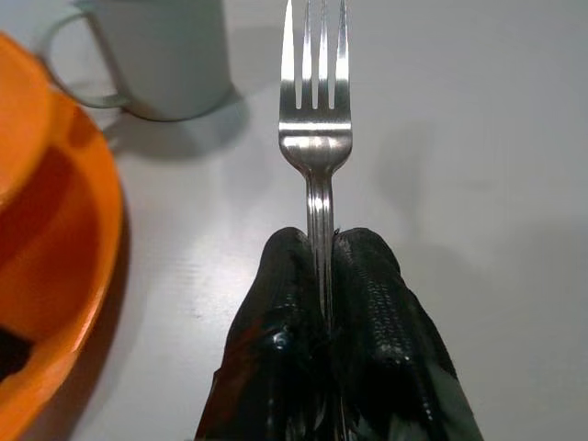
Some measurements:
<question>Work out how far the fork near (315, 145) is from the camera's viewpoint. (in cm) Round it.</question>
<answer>11 cm</answer>
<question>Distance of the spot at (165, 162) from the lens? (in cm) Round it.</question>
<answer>21 cm</answer>
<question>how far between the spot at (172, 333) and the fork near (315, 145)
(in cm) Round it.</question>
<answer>10 cm</answer>
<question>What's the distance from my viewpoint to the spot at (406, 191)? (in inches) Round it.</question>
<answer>8 in</answer>
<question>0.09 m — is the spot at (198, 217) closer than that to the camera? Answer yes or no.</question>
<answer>no</answer>
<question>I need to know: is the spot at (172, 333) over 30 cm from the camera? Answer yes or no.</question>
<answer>no</answer>
